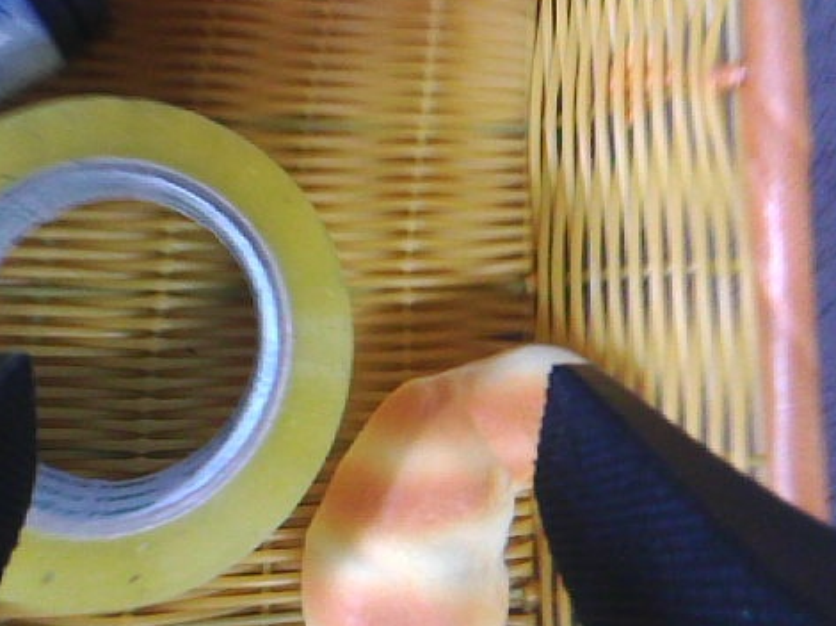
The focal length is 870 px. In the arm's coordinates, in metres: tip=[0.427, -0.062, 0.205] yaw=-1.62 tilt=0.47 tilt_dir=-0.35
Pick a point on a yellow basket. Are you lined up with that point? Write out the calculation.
Yellow basket: pixel (568, 166)
Going straight down, the gripper lands at: (256, 382)
Error right in the picture ≈ 0.096 m
Error up in the picture ≈ 0.056 m
Picture right, in the arm's axes = (cos(yaw), sin(yaw)) = (cos(-1.62), sin(-1.62)) = (-0.049, -0.999)
Picture up, in the arm's axes = (-sin(yaw), cos(yaw)) = (0.999, -0.049)
Move = error right × picture right + error up × picture up = 0.096 × (-0.049, -0.999) + 0.056 × (0.999, -0.049) = (0.051, -0.099) m
Target = tip + move = (0.427, -0.062) + (0.051, -0.099) = (0.478, -0.161) m
Length of the move = √(0.051² + (-0.099)²) = 0.111 m
Lined up (within 0.02 m)? 0.111 ≥ 0.02, so no
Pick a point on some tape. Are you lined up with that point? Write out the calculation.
Tape: pixel (105, 545)
Going straight down, the gripper lands at: (256, 382)
Error right in the picture ≈ -0.032 m
Error up in the picture ≈ -0.032 m
Picture right, in the arm's axes = (cos(yaw), sin(yaw)) = (cos(-1.62), sin(-1.62)) = (-0.049, -0.999)
Picture up, in the arm's axes = (-sin(yaw), cos(yaw)) = (0.999, -0.049)
Move = error right × picture right + error up × picture up = -0.032 × (-0.049, -0.999) + (-0.032) × (0.999, -0.049) = (-0.030, 0.034) m
Target = tip + move = (0.427, -0.062) + (-0.030, 0.034) = (0.397, -0.028) m
Length of the move = √((-0.030)² + 0.034²) = 0.045 m
Lined up (within 0.02 m)? 0.045 ≥ 0.02, so no
